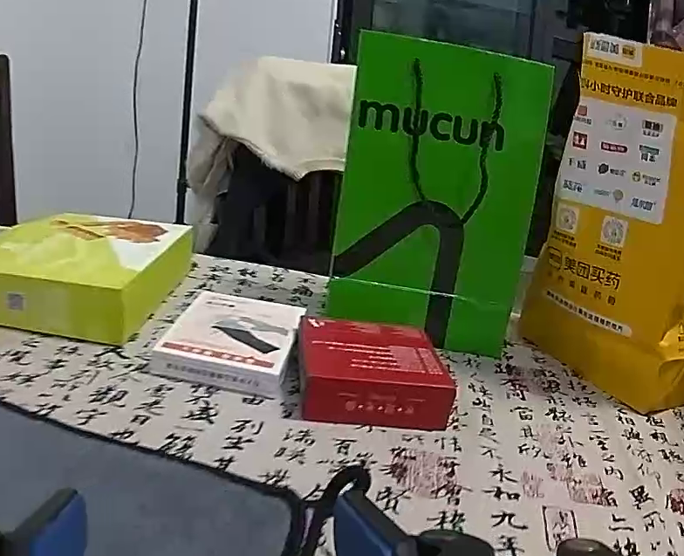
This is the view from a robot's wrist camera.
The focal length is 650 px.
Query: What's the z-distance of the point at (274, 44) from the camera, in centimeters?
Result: I'd say 188.9 centimeters.
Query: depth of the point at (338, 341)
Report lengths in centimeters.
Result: I'd say 48.7 centimeters.
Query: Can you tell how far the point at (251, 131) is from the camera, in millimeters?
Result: Depth: 1360 millimeters.
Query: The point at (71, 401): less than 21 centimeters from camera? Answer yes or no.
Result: no
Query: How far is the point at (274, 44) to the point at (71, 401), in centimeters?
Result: 168.3 centimeters
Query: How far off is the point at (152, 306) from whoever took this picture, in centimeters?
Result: Maybe 55.7 centimeters.
